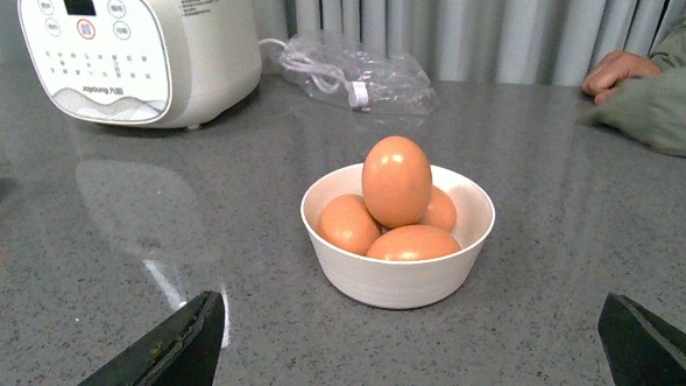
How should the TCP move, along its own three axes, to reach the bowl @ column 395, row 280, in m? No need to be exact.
0.01 m right, 0.09 m down, 0.12 m forward.
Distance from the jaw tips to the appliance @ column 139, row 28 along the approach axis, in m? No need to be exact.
Approximately 0.36 m.
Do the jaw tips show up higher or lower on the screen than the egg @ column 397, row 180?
Lower.
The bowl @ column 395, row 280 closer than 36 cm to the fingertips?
Yes.
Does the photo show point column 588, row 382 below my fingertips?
Yes.
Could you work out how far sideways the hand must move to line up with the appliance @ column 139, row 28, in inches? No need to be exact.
8 in left.
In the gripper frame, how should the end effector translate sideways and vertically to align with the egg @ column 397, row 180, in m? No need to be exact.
0.01 m right, 0.05 m down.
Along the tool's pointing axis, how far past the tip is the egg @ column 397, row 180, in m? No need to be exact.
Approximately 0.16 m.
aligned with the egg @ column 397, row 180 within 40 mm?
No.
